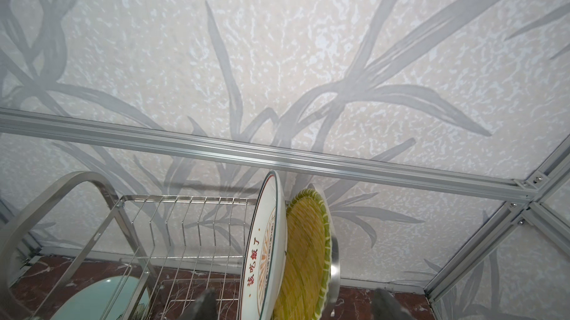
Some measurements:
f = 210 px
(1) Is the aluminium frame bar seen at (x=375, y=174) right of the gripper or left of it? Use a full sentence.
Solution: Measured against the claw, the aluminium frame bar seen at (x=375, y=174) lies right.
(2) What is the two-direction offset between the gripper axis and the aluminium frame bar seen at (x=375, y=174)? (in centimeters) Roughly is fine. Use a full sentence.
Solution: The in-plane displacement from the gripper axis to the aluminium frame bar seen at (x=375, y=174) amounts to 17 centimeters to the right and 9 centimeters down.
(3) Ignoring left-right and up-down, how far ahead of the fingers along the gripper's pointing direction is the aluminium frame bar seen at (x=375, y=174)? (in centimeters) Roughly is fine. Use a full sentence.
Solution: Ignoring sideways offset, the aluminium frame bar seen at (x=375, y=174) is ahead of the fingertips along the gripper's pointing direction by 31 centimeters.
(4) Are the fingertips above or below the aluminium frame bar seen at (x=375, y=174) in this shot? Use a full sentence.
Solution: The fingertips appear below the aluminium frame bar seen at (x=375, y=174) in the shot.
